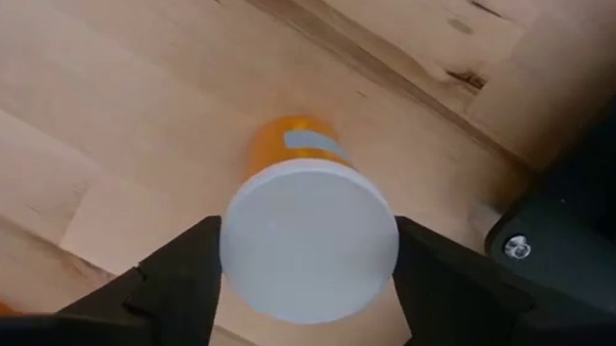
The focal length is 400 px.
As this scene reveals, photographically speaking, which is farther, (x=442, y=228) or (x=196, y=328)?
(x=442, y=228)

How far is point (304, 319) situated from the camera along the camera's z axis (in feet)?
0.330

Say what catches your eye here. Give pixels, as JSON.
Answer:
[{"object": "medicine bottle", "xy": [294, 143]}]

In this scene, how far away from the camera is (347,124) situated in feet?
0.513

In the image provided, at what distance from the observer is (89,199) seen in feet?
0.516

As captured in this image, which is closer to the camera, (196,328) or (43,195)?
(196,328)

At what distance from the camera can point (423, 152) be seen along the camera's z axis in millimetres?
164

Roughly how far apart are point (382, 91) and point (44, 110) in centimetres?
13.1

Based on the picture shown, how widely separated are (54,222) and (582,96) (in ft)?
0.728

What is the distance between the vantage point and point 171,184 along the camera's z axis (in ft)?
0.519

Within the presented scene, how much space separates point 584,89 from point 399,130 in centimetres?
7.3

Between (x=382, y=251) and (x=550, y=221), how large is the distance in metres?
0.087

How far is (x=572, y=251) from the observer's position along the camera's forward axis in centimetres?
15.3

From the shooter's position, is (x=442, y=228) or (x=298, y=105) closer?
(x=298, y=105)

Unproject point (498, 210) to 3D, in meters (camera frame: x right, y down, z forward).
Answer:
(0.081, 0.016, 0.177)

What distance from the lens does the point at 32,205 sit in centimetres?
15.6

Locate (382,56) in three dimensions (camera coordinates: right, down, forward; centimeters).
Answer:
(2.7, -4.3, 14.8)

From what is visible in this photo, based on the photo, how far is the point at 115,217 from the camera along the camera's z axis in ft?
0.529
